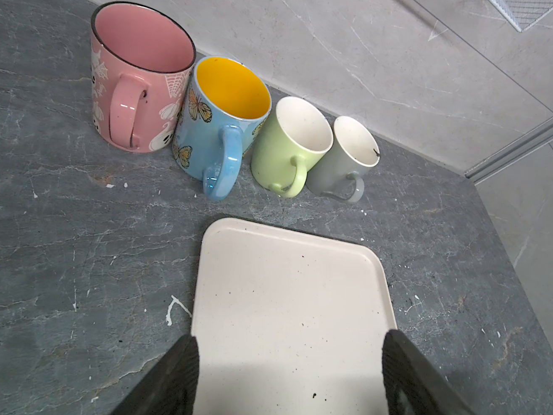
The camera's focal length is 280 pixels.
Turned a quarter turn counterclockwise, would the grey mug near (x=347, y=162) sit above the blue butterfly mug near (x=215, y=134) in the picture? Answer: Yes
Looking from the camera, should the label 'the grey mug near (x=347, y=162) is on the right of the blue butterfly mug near (x=215, y=134)' be rejected? Answer: No
Moving your eyes downward from the top of the picture, which do you hit first: the pink mug near (x=142, y=48) or the grey mug near (x=347, y=162)? Answer: The pink mug
